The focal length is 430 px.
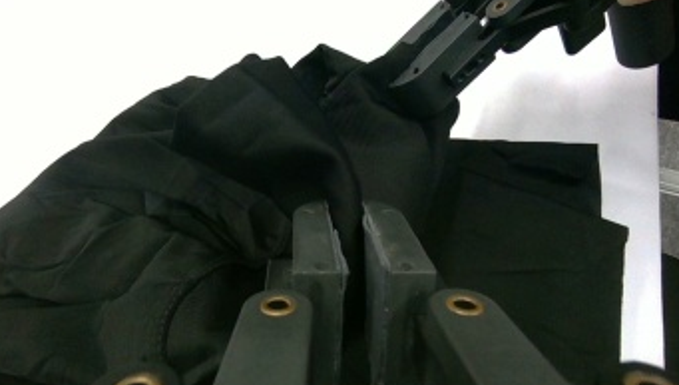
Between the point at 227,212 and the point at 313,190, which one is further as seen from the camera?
the point at 227,212

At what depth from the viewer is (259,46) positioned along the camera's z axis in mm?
333

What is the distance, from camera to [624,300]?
0.648 feet

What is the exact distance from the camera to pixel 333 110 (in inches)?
6.72

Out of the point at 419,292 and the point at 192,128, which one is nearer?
the point at 419,292

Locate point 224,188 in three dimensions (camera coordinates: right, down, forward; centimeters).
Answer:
(-5.6, -0.2, 20.6)

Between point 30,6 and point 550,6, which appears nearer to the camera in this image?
point 550,6

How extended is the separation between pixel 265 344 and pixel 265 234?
13.4cm

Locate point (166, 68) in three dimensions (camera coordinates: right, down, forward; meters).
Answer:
(-0.127, -0.091, 0.311)

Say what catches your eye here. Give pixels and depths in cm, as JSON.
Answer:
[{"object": "cloth", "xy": [134, 216], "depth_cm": 20.4}]

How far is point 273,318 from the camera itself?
6.6 cm

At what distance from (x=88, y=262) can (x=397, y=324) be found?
16.5 centimetres

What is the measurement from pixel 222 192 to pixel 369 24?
22.0 centimetres

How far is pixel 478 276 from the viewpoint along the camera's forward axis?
0.656 feet

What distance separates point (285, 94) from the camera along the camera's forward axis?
0.132 metres

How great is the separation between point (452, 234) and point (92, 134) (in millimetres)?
221

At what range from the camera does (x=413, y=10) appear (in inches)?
14.74

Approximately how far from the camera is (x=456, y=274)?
200 millimetres
